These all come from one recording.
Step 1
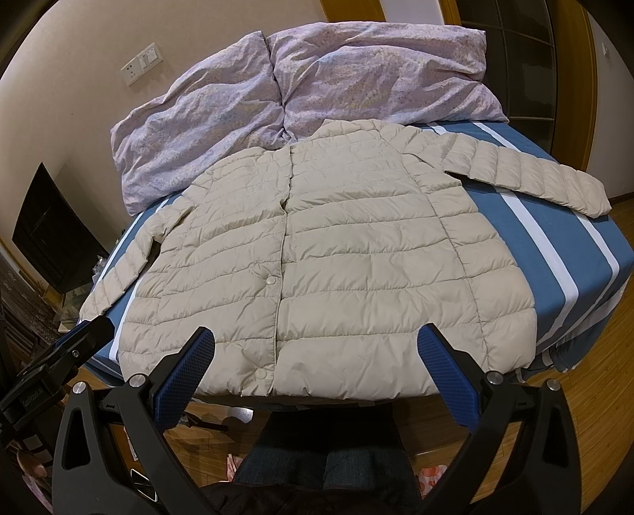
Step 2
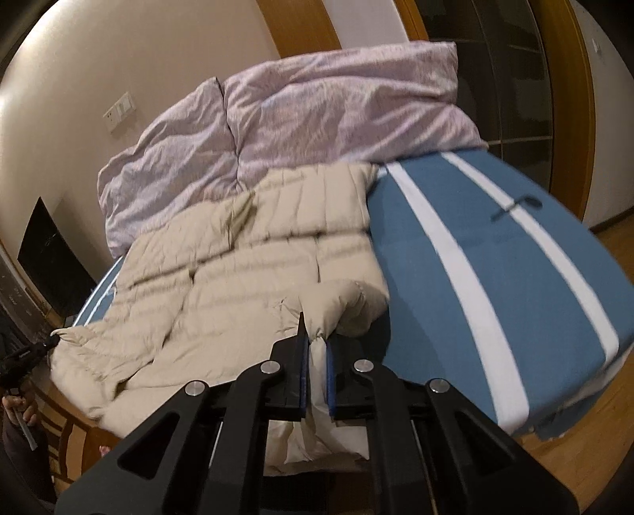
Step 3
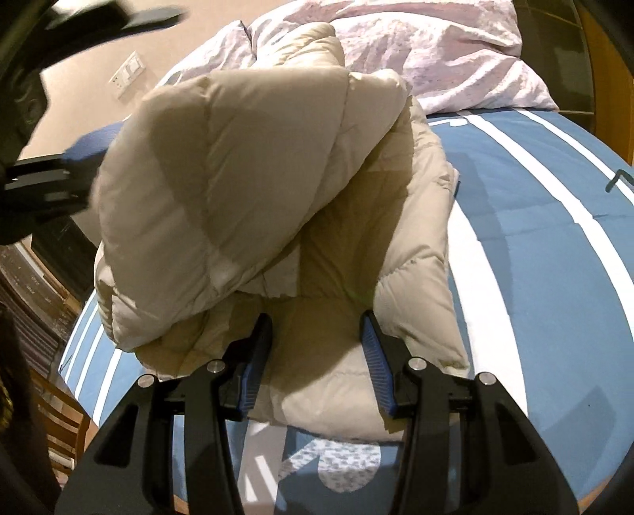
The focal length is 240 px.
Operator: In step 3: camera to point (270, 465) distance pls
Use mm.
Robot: 101 millimetres
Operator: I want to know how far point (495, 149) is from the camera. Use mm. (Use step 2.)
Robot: 869 millimetres
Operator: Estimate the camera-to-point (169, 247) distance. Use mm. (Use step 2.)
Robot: 390 millimetres
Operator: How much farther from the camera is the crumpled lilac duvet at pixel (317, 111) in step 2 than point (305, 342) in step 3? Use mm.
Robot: 323 millimetres
